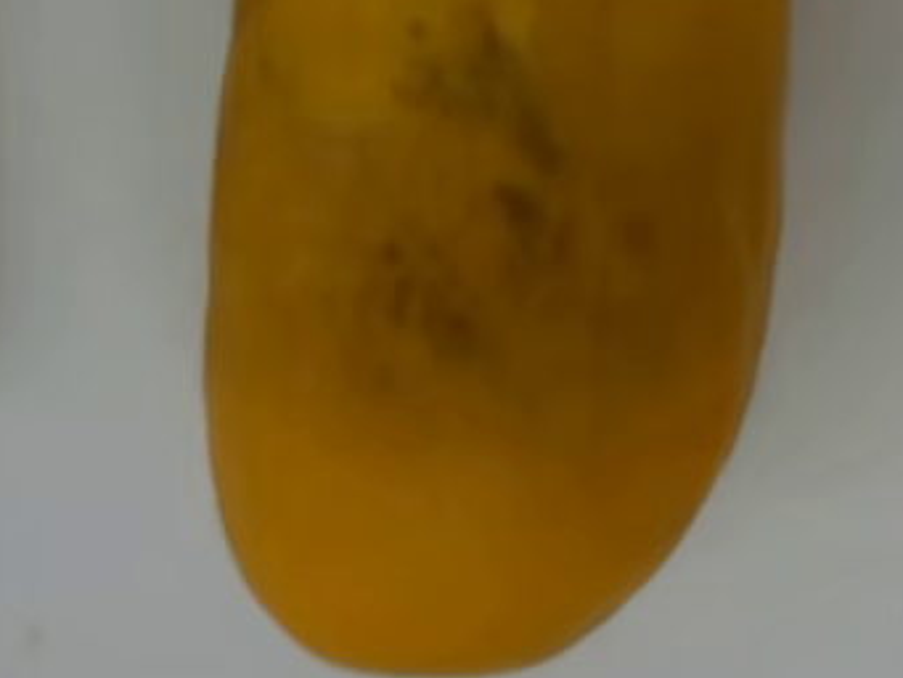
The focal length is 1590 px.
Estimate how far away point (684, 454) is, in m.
0.159
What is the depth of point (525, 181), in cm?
14.9
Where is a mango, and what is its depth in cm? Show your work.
Pixel: (496, 194)
Edge pixels: (226, 78), (779, 144)
Apparent size = √((779 - 226)² + (144 - 78)²) = 557 px
Actual size ≈ 5.6 cm
Distance = focal length × actual size / apparent size = 1590 × 5.6 / 557 = 16.0 cm
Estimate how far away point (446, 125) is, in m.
0.149
